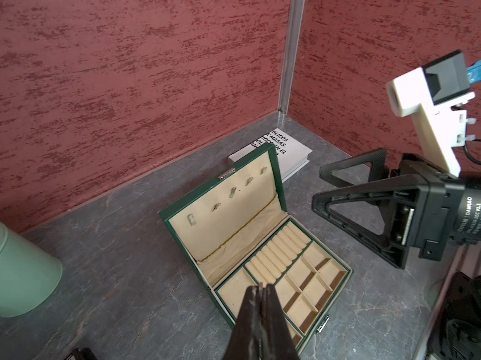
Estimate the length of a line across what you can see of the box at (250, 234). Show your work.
Real span ≈ 29.2 cm
Edge pixels: (214, 176), (312, 333)
Span in the image = √((312 − 214)² + (333 − 176)²) = 185 px
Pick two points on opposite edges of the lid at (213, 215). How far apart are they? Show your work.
Real span ≈ 23.3 cm
Edge pixels: (177, 239), (280, 174)
Span in the image = √((280 − 177)² + (239 − 174)²) = 122 px
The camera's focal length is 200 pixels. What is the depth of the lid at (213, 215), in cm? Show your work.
Depth = focal length × real span / span in the image = 200 × 23.3 / 122 = 38.2 cm
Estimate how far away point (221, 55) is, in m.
0.602
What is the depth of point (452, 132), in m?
0.169
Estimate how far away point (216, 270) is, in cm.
39.7
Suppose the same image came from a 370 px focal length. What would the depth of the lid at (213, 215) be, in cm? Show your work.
Depth = focal length × real span / span in the image = 370 × 23.3 / 122 = 70.7 cm
